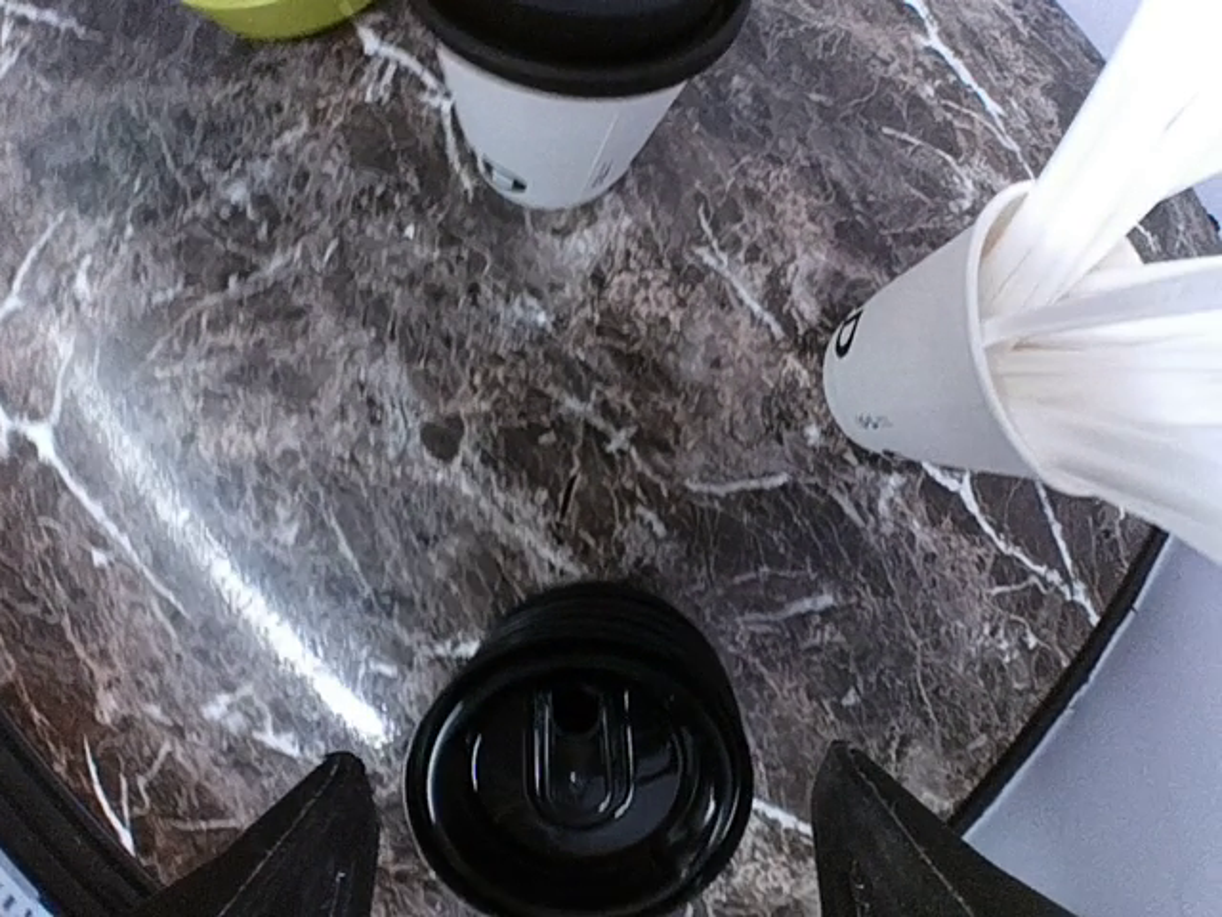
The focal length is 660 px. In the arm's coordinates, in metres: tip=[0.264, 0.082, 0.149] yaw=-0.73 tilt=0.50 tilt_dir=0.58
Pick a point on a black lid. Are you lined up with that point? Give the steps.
Black lid: pixel (579, 765)
Spot straight below the gripper: (560, 678)
Gap right in the picture ≈ 0.005 m
Gap up in the picture ≈ -0.029 m
Picture right, in the arm's axes = (cos(yaw), sin(yaw)) = (cos(-0.73), sin(-0.73)) = (0.745, -0.667)
Picture up, in the arm's axes = (-sin(yaw), cos(yaw)) = (0.667, 0.745)
Move = gap right × picture right + gap up × picture up = 0.005 × (0.745, -0.667) + (-0.029) × (0.667, 0.745) = (-0.016, -0.025) m
Goal = tip + move = (0.264, 0.082) + (-0.016, -0.025) = (0.248, 0.057) m
Distance to move = √((-0.016)² + (-0.025)²) = 0.030 m
Lined up (within 0.02 m)? 0.030 ≥ 0.02, so no
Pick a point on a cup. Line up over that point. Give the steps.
Cup: pixel (562, 85)
Spot straight below the gripper: (560, 678)
Gap right in the picture ≈ -0.002 m
Gap up in the picture ≈ 0.136 m
Picture right, in the arm's axes = (cos(yaw), sin(yaw)) = (cos(-0.73), sin(-0.73)) = (0.745, -0.667)
Picture up, in the arm's axes = (-sin(yaw), cos(yaw)) = (0.667, 0.745)
Move = gap right × picture right + gap up × picture up = -0.002 × (0.745, -0.667) + 0.136 × (0.667, 0.745) = (0.089, 0.103) m
Goal = tip + move = (0.264, 0.082) + (0.089, 0.103) = (0.353, 0.185) m
Distance to move = √(0.089² + 0.103²) = 0.136 m
Lined up to begin with (within 0.02 m)? 0.136 ≥ 0.02, so no
